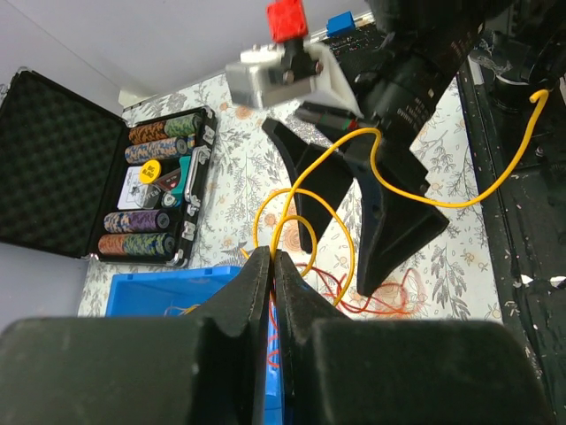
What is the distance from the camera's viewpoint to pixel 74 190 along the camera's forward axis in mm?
645

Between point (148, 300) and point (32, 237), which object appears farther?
point (32, 237)

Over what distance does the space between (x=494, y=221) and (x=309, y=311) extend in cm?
39.5

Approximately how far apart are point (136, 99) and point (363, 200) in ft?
2.698

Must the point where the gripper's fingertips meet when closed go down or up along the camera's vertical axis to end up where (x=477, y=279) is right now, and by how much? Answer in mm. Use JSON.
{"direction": "down", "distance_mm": 52}

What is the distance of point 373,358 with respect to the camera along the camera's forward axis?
0.032 m

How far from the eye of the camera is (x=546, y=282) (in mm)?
350

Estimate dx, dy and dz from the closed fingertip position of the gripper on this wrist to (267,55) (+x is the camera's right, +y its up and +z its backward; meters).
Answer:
(-0.003, 0.100, -0.026)

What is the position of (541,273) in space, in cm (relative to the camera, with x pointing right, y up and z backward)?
(27.6, -6.0, -35.6)

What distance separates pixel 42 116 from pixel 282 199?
461 millimetres

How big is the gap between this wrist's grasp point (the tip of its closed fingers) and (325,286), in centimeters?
32.3

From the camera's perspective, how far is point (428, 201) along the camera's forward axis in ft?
0.685

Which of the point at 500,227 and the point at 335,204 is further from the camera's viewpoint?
the point at 500,227

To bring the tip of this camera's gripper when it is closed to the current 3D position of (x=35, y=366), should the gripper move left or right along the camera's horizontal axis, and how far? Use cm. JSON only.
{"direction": "left", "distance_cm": 2.0}

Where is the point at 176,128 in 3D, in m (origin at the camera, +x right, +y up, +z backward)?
(-0.186, 0.162, -0.648)

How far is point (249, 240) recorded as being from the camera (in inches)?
21.08

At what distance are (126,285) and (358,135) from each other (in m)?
0.409

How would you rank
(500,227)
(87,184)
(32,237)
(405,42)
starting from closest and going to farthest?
(405,42), (500,227), (32,237), (87,184)

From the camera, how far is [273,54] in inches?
6.92

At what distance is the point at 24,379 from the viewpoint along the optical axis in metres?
0.030

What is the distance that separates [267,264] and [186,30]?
685 mm

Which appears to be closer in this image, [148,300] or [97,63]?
[148,300]

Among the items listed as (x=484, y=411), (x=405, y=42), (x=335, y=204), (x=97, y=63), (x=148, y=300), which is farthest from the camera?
(x=97, y=63)

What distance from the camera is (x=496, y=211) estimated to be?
1.294 ft

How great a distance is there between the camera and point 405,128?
225 mm

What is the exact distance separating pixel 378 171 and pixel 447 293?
0.859 ft

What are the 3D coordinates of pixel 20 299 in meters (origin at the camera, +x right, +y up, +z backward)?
(-0.437, -0.144, -0.586)
